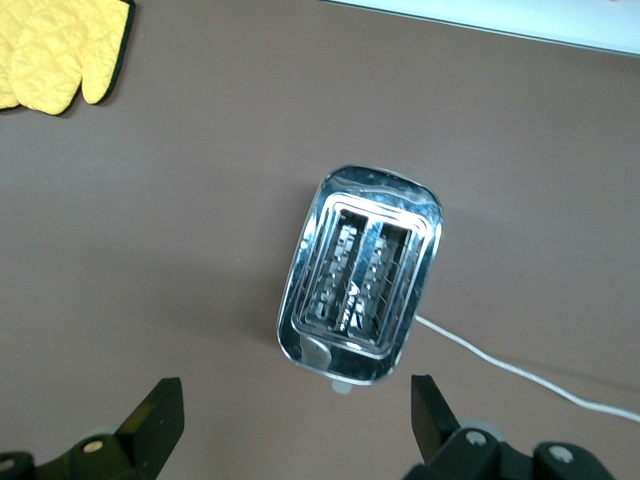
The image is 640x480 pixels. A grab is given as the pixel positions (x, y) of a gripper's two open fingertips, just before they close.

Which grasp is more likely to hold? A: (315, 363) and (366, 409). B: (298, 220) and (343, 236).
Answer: B

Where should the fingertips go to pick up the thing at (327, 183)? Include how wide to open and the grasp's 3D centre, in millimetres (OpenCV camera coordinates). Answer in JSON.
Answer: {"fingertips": [[384, 267], [439, 252]], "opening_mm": 69, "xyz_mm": [109, 22, 473]}

